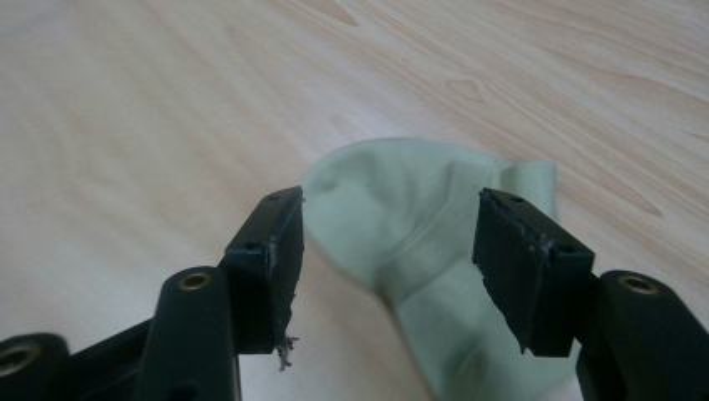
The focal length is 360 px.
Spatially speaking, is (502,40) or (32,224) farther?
(502,40)

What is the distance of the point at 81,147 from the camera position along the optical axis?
186 millimetres

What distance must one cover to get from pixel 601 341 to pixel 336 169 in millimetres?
126

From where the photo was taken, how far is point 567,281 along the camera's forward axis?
0.230 ft

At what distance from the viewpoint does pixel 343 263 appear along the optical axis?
156mm

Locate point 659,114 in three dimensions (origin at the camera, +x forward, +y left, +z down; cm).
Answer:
(17.6, -14.9, -4.2)

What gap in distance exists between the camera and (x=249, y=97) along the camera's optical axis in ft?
0.628

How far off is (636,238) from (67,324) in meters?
0.244

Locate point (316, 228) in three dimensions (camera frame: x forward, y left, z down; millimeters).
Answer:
(163, 17, 13)

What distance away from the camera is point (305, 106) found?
188 millimetres

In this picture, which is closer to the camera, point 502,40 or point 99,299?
point 99,299

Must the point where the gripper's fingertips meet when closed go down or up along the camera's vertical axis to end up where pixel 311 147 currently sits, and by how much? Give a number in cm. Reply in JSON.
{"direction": "up", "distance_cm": 3.2}

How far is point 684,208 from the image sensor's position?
6.21 inches

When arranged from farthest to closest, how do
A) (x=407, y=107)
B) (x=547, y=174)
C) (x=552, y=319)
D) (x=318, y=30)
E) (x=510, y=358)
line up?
1. (x=318, y=30)
2. (x=407, y=107)
3. (x=547, y=174)
4. (x=510, y=358)
5. (x=552, y=319)

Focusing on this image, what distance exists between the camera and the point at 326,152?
6.97 inches

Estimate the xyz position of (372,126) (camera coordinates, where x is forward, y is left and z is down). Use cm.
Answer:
(18.1, -0.9, -3.7)

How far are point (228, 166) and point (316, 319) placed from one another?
85mm

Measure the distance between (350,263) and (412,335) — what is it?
38mm

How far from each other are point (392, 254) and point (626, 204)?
0.106m

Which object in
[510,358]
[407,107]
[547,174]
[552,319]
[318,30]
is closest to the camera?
[552,319]

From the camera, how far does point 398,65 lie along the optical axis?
194 mm

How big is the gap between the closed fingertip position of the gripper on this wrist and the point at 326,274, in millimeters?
53

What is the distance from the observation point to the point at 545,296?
7.2 cm

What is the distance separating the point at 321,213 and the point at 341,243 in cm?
1.7

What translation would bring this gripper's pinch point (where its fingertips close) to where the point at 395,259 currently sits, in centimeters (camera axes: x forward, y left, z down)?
(4.3, -0.9, 1.9)

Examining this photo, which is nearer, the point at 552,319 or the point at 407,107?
the point at 552,319

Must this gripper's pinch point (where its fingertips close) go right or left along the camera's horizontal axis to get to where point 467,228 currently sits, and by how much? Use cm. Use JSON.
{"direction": "right", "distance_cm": 4.1}
